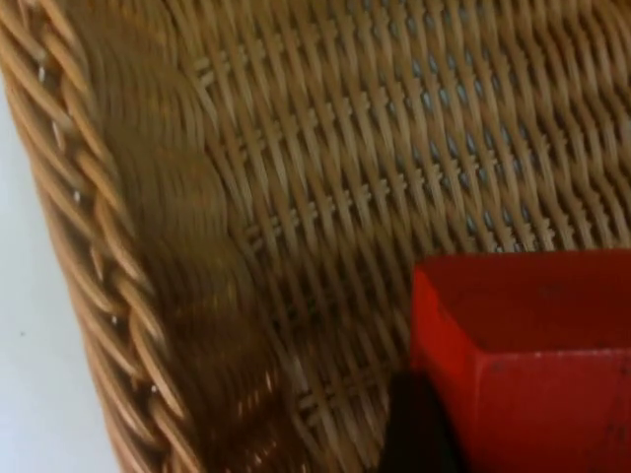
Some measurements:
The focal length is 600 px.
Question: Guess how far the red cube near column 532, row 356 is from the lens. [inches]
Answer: 3.3 inches

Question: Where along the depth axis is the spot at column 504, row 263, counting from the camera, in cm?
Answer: 11.4 centimetres

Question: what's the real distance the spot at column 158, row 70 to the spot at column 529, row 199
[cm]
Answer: 10.7 centimetres

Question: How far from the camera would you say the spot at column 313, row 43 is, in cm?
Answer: 17.3 centimetres

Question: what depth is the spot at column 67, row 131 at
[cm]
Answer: 10.9 centimetres

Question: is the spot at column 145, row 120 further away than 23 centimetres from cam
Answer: nope

